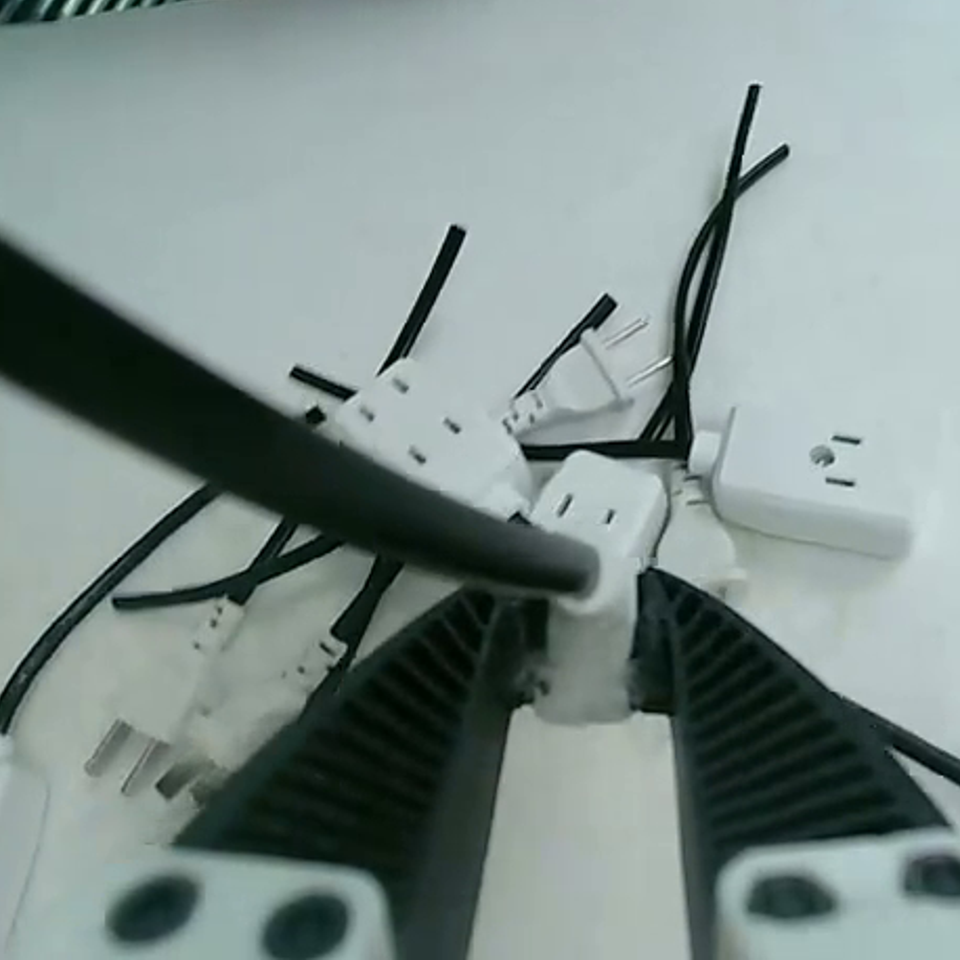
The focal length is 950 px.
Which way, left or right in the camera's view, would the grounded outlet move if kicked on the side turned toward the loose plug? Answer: right
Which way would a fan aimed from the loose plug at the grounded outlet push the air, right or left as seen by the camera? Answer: right
